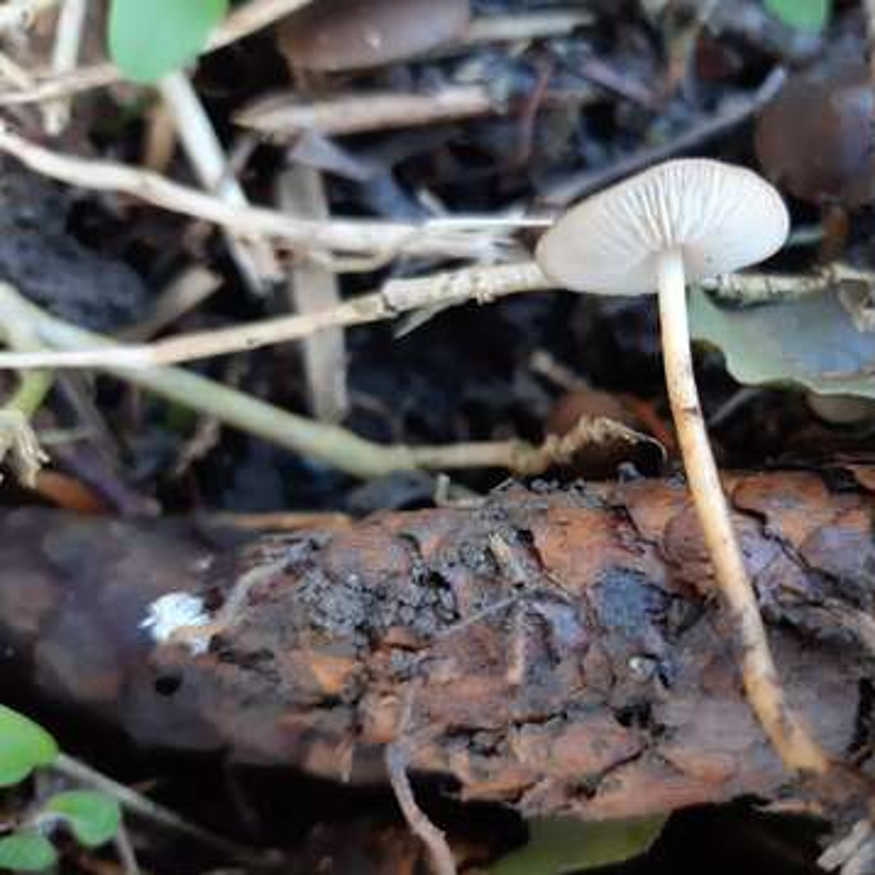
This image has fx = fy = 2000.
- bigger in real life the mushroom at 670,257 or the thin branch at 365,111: the mushroom
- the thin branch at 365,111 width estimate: 0.4 centimetres
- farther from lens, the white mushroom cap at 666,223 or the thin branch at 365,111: the thin branch
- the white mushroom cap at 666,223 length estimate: 2.0 centimetres
